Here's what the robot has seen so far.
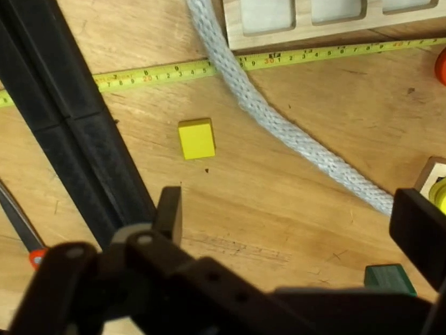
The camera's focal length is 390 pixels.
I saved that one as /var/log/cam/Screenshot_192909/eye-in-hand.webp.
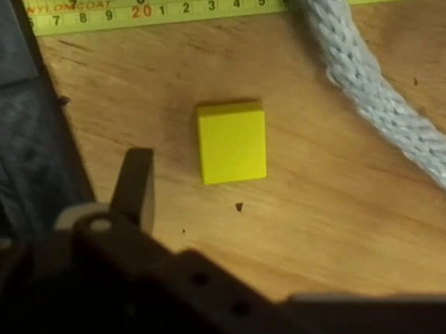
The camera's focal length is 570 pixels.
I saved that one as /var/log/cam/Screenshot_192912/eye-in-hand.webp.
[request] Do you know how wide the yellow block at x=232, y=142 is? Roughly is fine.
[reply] 0.03m
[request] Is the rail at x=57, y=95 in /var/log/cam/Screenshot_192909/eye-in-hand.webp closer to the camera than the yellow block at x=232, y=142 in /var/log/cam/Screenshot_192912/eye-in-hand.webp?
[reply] no
